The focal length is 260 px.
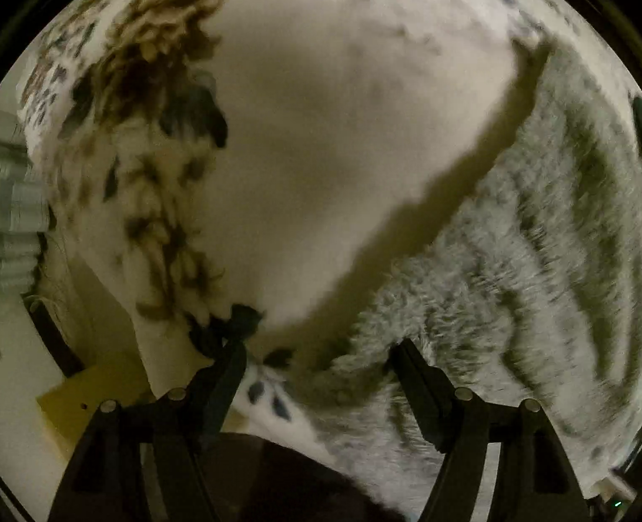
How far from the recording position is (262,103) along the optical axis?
102 millimetres

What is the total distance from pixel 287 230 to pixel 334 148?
0.136ft

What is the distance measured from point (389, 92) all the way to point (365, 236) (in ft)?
0.222

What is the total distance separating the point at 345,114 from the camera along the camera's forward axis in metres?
0.098

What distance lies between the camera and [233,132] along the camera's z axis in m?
0.106

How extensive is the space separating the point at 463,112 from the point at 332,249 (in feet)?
0.310

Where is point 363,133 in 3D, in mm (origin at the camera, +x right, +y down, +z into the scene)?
(18, -55, 100)

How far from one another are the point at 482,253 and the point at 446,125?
0.060m

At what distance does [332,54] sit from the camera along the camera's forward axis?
9.2 centimetres

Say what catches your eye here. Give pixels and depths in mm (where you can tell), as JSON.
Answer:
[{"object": "yellow board", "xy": [91, 391]}, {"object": "fuzzy grey fabric", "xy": [504, 282]}, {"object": "white bedsheet", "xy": [316, 136], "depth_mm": 103}]

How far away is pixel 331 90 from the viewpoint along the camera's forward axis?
9.9cm

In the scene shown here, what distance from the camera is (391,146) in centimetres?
10.0

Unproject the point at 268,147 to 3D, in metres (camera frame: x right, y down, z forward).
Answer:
(-0.023, -0.051, 0.106)

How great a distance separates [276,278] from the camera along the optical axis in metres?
0.114

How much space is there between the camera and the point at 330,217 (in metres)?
0.109
